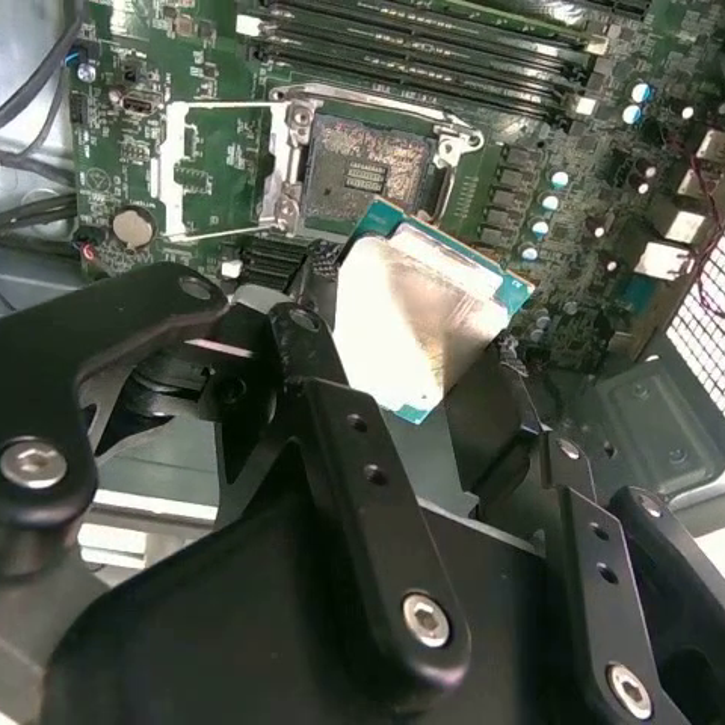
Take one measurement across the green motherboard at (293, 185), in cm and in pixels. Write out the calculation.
Actual size ≈ 29.5 cm
Edge pixels: (79, 185), (671, 185)
Apparent size = 671 - 79 = 592 px
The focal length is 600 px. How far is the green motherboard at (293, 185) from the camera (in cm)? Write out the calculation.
Depth = focal length · actual size / apparent size = 600 · 29.5 / 592 = 29.9 cm
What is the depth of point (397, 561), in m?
0.068
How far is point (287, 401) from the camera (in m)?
0.094
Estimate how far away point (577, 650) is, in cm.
7.0
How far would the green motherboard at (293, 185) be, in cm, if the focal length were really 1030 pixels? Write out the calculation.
Depth = focal length · actual size / apparent size = 1030 · 29.5 / 592 = 51.3 cm
